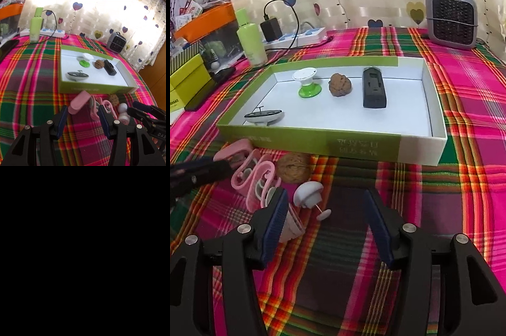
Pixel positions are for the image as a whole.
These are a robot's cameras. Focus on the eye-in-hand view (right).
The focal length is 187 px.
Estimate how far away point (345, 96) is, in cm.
23.3
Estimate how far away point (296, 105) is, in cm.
24.4
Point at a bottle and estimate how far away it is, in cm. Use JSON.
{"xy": [251, 39], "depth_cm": 35.3}
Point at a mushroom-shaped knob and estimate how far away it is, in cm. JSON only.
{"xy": [307, 194], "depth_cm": 13.0}
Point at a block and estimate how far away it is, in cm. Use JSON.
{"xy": [373, 88], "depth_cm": 19.8}
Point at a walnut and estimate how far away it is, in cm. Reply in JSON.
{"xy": [340, 85], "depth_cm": 21.7}
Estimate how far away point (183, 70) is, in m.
0.367
